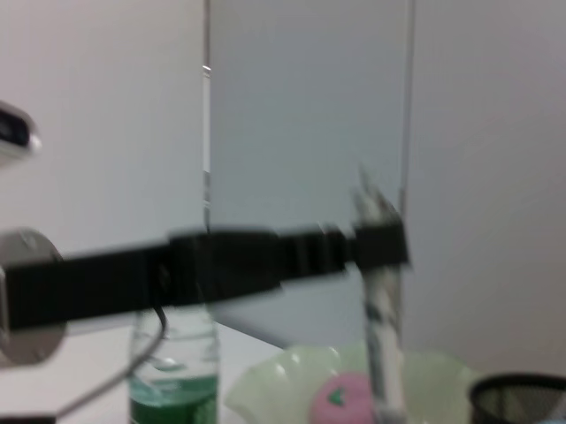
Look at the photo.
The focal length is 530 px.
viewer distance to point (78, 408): 52.3 cm
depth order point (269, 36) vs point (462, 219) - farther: Point (269, 36)
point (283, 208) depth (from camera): 68.9 cm
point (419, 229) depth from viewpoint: 51.6 cm
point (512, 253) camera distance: 44.3 cm
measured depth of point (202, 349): 34.6 cm
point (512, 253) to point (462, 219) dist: 5.4 cm
